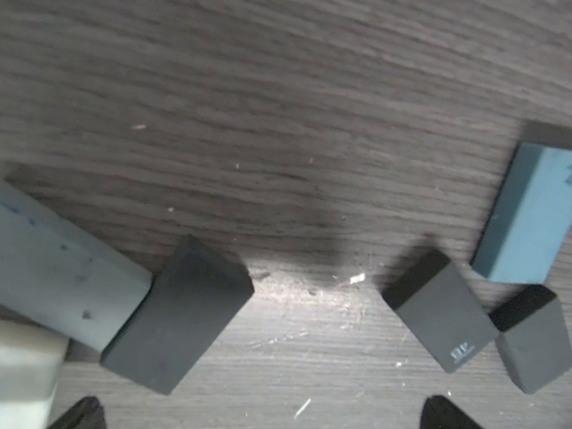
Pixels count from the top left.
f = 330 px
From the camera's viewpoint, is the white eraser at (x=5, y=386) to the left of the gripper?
yep
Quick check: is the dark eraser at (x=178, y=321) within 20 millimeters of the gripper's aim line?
nope
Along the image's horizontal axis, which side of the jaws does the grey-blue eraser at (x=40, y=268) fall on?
left
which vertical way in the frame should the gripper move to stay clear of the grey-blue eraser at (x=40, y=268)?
down
